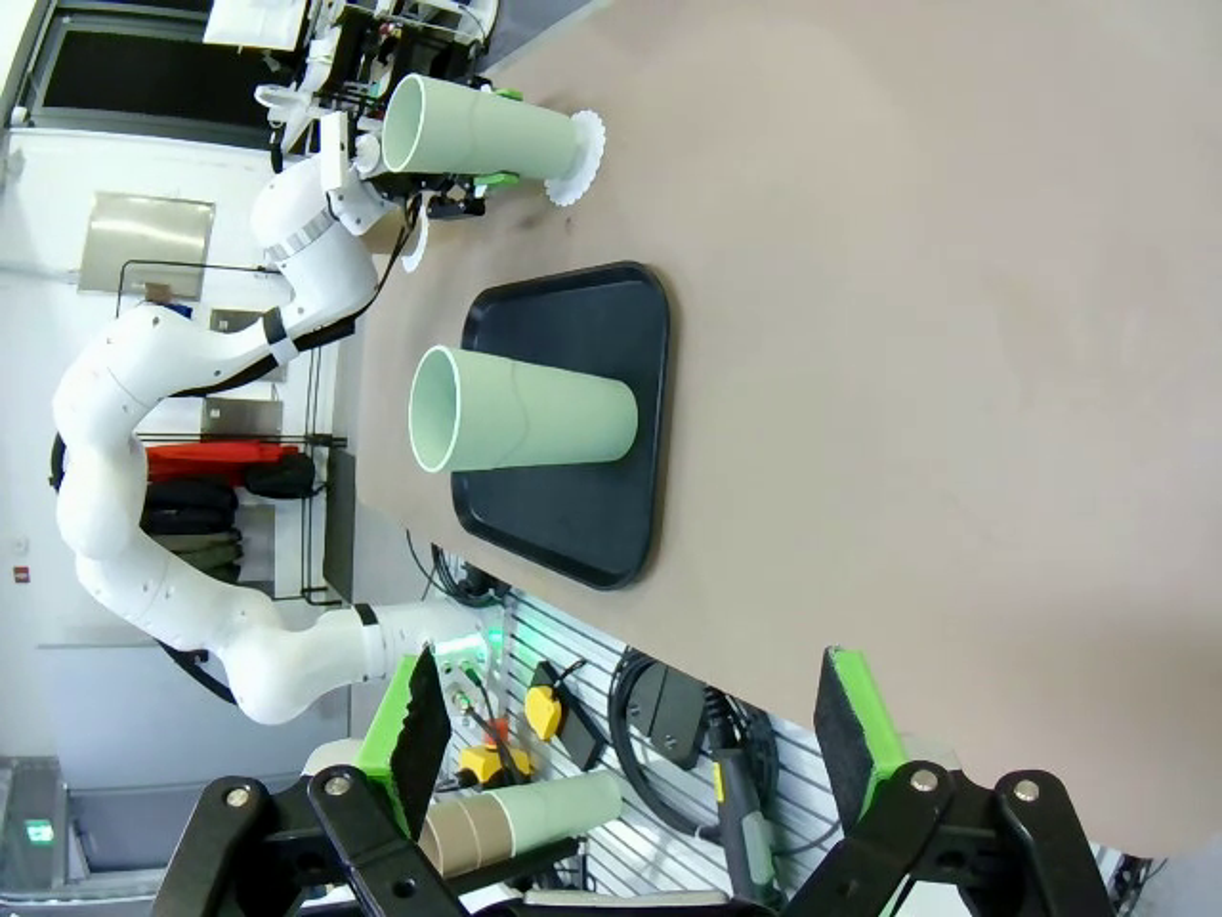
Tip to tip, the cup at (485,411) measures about 6.8 inches.
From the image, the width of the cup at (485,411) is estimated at 2.8 inches.
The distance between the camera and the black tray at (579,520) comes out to 23.6 inches.
